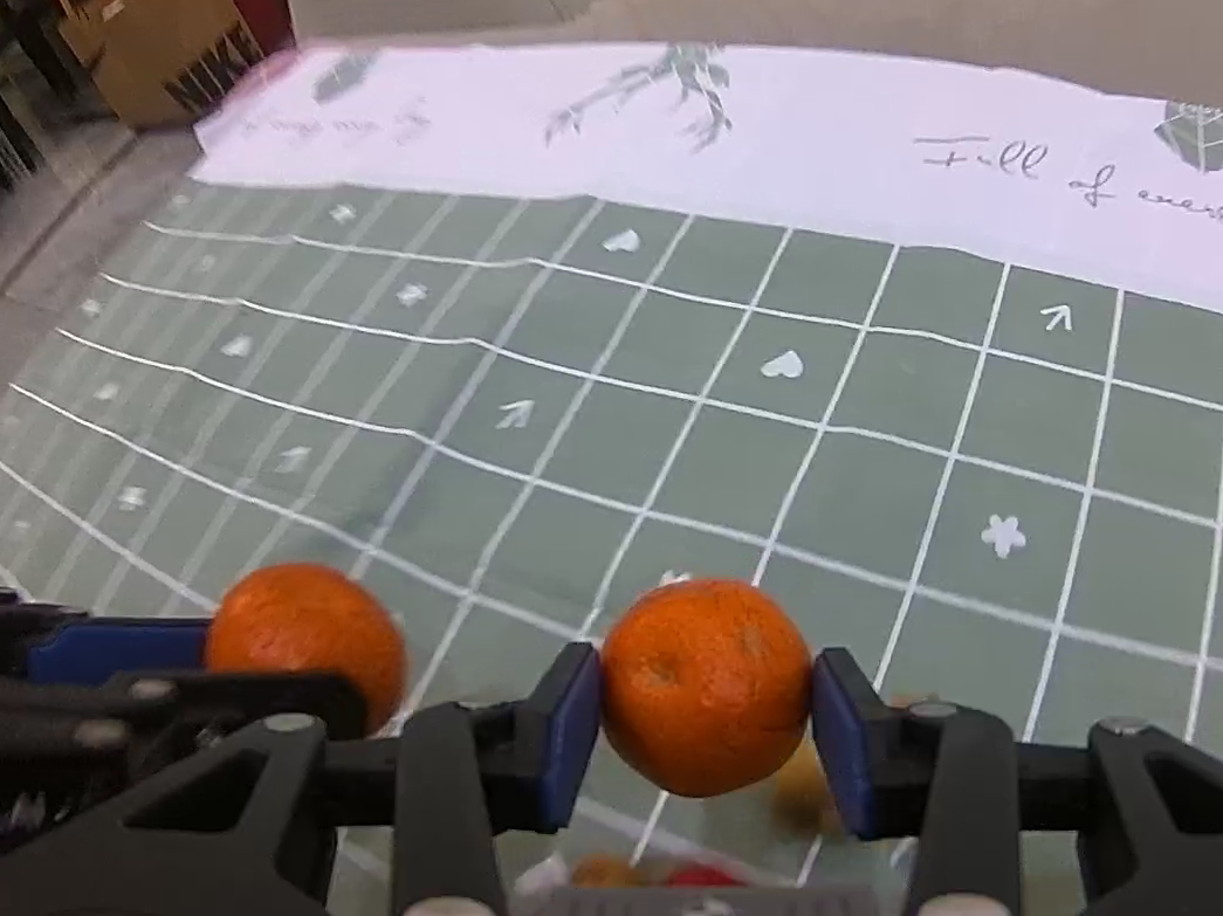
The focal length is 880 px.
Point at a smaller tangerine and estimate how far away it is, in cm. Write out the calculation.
Location: (706, 666)
Edges: (706, 579), (706, 797)
Size in the image = 797 − 579 = 218 px
Real size ≈ 3.7 cm
Distance = focal length × real size ÷ size in the image = 880 × 3.7 ÷ 218 = 14.9 cm
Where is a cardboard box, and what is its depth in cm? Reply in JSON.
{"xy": [159, 38], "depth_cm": 136.7}
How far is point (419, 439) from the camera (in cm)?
33.5
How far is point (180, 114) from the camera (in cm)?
150.6
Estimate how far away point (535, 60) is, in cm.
50.4
